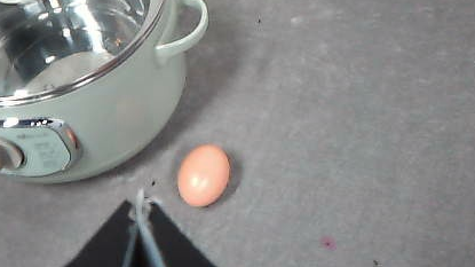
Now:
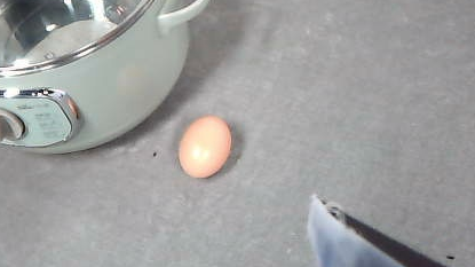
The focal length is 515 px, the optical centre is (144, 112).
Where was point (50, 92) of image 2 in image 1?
[50, 121]
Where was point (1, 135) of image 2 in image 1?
[0, 165]
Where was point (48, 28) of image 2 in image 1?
[47, 59]
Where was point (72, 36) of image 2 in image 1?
[71, 67]
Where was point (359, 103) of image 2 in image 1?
[356, 131]
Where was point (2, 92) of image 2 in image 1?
[2, 122]
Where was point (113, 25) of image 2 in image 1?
[112, 56]
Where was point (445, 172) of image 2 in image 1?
[443, 199]
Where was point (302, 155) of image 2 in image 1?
[300, 183]
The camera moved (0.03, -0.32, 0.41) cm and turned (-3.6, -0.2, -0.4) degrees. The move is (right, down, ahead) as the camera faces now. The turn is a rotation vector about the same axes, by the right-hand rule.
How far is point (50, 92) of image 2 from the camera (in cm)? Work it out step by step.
Match in image 1: (50, 121)
Lens distortion: small
With the camera's turn undone = (50, 121) rotated by (3.6, 0.2, 0.4) degrees = (52, 88)
Disparity in y = 88 − 92 = -4 px, too small to triangulate
Estimated depth ≈ 39.9 cm
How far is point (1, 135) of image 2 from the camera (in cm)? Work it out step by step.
Match in image 1: (0, 165)
Lens distortion: small
With the camera's turn undone = (0, 165) rotated by (3.6, 0.2, 0.4) degrees = (2, 131)
Disparity in y = 131 − 135 = -4 px, too small to triangulate
Estimated depth ≈ 42.4 cm
